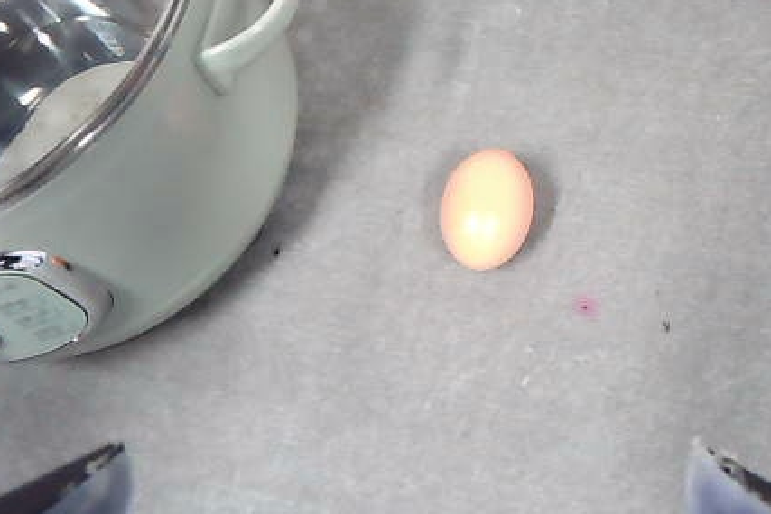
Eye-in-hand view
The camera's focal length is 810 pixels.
### In a coordinate system for this image where y increases upward, would the lid get a higher y value than the egg @ (488, 199)?
yes

### Drawing a vertical divider line midway between the egg @ (488, 199) and the lid, which side of it is the egg @ (488, 199) on, left or right?
right

### Which way could the egg @ (488, 199) slide in the image and risk hitting the lid, left or right?
left

### If the picture stays fixed, which way must the frame move to put the pot @ (65, 103) in the centre, right or left?
left

